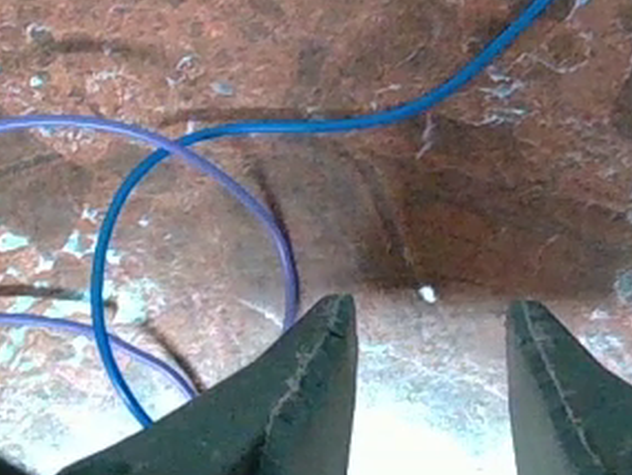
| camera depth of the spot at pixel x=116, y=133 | 16.2 cm |
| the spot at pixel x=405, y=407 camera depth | 16.8 cm |
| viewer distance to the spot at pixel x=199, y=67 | 15.6 cm |
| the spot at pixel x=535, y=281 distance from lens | 15.7 cm |
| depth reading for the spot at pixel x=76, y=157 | 16.4 cm |
